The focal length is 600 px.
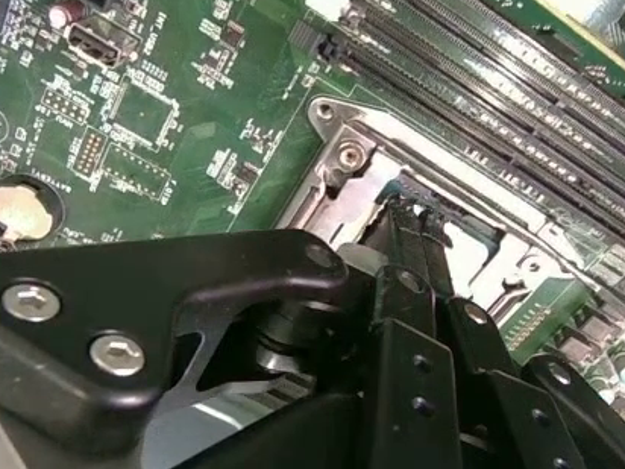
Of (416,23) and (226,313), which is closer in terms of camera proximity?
(226,313)

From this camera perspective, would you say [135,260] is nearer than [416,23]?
Yes

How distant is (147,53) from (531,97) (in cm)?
10.8

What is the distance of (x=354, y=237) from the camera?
0.19 m

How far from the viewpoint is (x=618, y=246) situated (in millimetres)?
188

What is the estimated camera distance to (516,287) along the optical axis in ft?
0.64

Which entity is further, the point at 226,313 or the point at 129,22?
the point at 129,22

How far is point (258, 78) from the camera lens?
17.6cm

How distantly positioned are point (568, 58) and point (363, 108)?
5.7 centimetres

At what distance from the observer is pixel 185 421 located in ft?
0.72

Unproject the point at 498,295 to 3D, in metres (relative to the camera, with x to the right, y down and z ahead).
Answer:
(0.062, 0.020, 0.195)

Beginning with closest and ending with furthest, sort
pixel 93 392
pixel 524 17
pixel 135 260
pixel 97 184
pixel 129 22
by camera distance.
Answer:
pixel 93 392 → pixel 135 260 → pixel 524 17 → pixel 129 22 → pixel 97 184

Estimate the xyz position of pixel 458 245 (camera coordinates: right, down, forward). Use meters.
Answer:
(0.046, 0.003, 0.186)

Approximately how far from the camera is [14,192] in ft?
0.64

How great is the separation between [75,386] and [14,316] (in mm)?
11

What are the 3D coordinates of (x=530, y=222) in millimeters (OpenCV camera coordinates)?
(69, -4, 185)

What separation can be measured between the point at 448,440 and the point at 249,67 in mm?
129

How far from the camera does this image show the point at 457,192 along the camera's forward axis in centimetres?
18.2

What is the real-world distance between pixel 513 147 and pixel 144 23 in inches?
4.31

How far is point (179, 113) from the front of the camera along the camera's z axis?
0.18 metres

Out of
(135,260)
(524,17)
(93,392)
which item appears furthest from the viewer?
(524,17)

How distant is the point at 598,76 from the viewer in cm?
15.2
